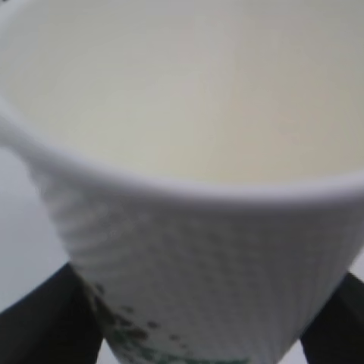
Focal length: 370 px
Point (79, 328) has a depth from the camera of 92 mm.
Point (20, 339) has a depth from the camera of 70 mm.
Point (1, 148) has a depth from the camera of 464 mm.
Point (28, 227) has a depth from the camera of 361 mm.
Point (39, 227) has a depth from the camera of 360 mm.
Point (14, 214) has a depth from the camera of 376 mm.
